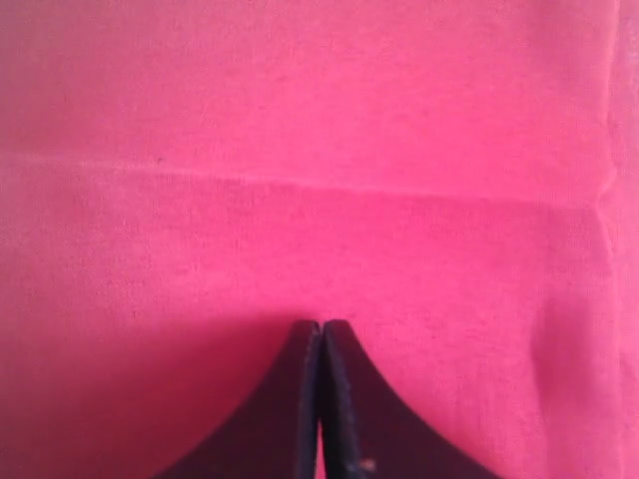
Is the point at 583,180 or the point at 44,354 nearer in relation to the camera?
the point at 44,354

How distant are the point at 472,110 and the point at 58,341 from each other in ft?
0.390

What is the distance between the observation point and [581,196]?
0.135m

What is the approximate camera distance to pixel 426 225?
5.05 inches

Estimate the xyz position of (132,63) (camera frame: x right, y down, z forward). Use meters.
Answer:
(-0.046, -0.039, 0.124)

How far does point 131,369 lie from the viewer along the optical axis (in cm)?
11.5

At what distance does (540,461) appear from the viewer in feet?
0.402

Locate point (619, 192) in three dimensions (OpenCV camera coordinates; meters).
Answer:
(0.082, -0.008, 0.136)

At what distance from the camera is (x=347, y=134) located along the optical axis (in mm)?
129

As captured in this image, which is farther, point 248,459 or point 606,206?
point 606,206

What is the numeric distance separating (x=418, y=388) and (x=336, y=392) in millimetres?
44

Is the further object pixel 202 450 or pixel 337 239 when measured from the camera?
pixel 337 239

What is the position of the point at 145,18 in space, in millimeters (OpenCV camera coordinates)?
(-44, -51, 125)

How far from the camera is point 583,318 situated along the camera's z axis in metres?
0.130

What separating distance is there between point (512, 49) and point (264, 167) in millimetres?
78

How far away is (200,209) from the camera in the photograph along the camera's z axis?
121mm

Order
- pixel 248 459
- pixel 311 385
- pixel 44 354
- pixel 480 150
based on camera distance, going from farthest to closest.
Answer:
pixel 480 150 > pixel 44 354 > pixel 311 385 > pixel 248 459

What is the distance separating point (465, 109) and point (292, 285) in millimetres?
67

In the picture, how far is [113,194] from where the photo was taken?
0.119 m

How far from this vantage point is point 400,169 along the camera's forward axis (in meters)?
0.129

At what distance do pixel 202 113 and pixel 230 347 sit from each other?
0.058 metres

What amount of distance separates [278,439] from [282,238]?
0.196 feet

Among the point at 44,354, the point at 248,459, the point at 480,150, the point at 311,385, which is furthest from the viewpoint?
the point at 480,150
